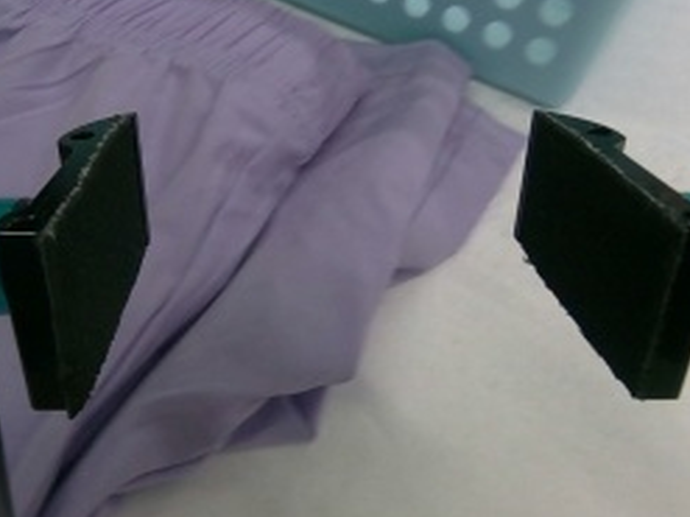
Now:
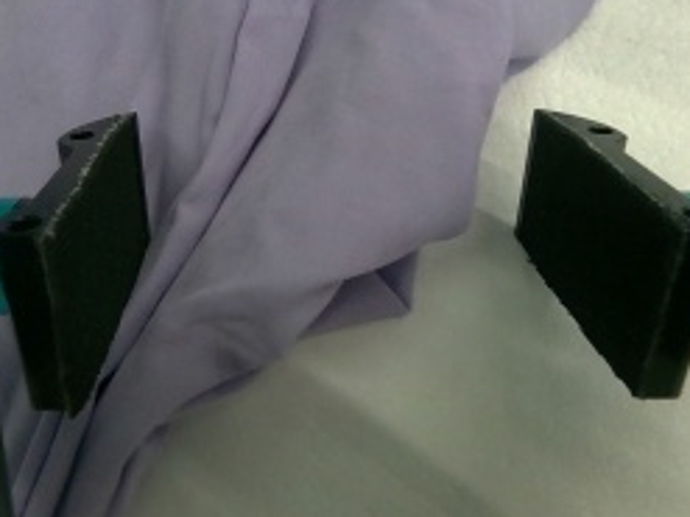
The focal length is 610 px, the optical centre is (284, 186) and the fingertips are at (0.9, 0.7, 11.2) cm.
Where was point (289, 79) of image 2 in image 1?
[244, 256]
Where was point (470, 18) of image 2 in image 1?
[373, 237]
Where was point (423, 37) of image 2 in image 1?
[340, 246]
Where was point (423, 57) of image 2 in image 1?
[338, 259]
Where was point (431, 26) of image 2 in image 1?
[346, 238]
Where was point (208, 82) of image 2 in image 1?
[186, 240]
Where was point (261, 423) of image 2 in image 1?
[191, 512]
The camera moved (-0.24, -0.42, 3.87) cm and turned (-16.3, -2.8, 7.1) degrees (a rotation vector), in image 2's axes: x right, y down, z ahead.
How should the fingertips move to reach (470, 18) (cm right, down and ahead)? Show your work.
In image 1: (373, 237)
Lens distortion: small
Corrected for the turn = (373, 237) rotated by (16.3, 2.8, -7.1) degrees = (401, 48)
Shift in x = 401 - 470 = -69 px
Pixels from centre = 401 - 284 = 117 px
Depth = (focal length · move right - pixels from centre · move ahead) / shift = (610 · (-0.24) - 117 · 3.87) / (-69) = (-146.4 - 452.79) / (-69) = -599.19 / (-69) = 8.7 cm
Right of the camera = (x - centre x) · depth / focal length = (470 - 284) · 8.7 / 610 = 2.7 cm
Down from the camera = (y - centre y) · depth / focal length = (18 - 186) · 8.7 / 610 = -2.4 cm
Offset = (right, down, depth) - fingertips = (2.7, -2.4, 8.7) - (0.9, 0.7, 11.2) = (1.8, -3.1, -2.5) cm
Between the fingers? no
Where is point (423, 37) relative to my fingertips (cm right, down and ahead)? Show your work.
In image 1: (340, 246)
Lens distortion: small
Corrected for the turn = (340, 246) rotated by (16.3, 2.8, -7.1) degrees = (368, 62)
Shift in x = 368 - 423 = -55 px
Pixels from centre = 368 - 284 = 84 px
Depth = (focal length · move right - pixels from centre · move ahead) / shift = (610 · (-0.24) - 84 · 3.87) / (-55) = (-146.4 - 325.08) / (-55) = -471.48 / (-55) = 8.6 cm
Right of the camera = (x - centre x) · depth / focal length = (423 - 284) · 8.6 / 610 = 2.0 cm
Down from the camera = (y - centre y) · depth / focal length = (37 - 186) · 8.6 / 610 = -2.1 cm
Offset = (right, down, depth) - fingertips = (2.0, -2.1, 8.6) - (0.9, 0.7, 11.2) = (1.1, -2.8, -2.6) cm
Between the fingers? no
